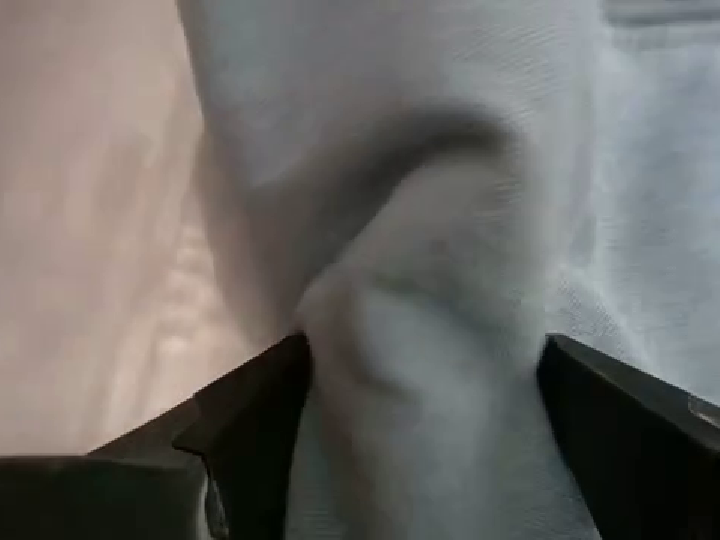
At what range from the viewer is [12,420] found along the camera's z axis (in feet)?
0.40

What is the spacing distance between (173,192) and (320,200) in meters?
0.06

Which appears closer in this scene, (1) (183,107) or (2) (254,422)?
(2) (254,422)

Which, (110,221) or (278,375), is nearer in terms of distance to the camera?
(278,375)

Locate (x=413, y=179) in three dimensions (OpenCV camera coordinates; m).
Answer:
(0.013, -0.022, 0.115)

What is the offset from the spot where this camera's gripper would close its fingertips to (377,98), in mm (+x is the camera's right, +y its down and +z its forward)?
(-11, -62, 8)

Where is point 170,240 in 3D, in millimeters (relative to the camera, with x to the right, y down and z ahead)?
(-56, -9, 147)

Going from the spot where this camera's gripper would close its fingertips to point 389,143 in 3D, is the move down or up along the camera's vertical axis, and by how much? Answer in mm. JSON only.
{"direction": "up", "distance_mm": 51}

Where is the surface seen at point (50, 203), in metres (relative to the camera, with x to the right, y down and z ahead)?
(-0.088, -0.019, 0.141)

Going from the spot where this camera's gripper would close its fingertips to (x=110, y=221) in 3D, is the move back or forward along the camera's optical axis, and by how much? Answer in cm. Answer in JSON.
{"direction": "forward", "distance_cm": 3.6}

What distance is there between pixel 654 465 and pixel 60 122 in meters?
0.17

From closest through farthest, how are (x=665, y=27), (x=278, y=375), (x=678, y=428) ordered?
(x=678, y=428)
(x=278, y=375)
(x=665, y=27)

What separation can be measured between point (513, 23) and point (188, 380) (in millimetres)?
123

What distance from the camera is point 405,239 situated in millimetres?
104

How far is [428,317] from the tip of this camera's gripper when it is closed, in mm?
13

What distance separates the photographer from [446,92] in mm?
110

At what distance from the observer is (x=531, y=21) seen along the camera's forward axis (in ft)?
0.38

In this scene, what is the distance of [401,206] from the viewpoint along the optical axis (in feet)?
0.36

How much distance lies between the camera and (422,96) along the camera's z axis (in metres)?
0.11

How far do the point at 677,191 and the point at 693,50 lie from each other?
0.187 ft

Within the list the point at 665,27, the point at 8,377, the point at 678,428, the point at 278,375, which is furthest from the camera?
the point at 665,27

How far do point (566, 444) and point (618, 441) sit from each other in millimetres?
19

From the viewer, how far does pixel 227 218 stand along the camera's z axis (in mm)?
147

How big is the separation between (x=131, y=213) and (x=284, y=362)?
8.5 cm

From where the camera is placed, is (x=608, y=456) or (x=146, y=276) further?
(x=146, y=276)

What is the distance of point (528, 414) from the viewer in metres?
0.10

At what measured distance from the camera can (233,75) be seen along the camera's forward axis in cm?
13.2
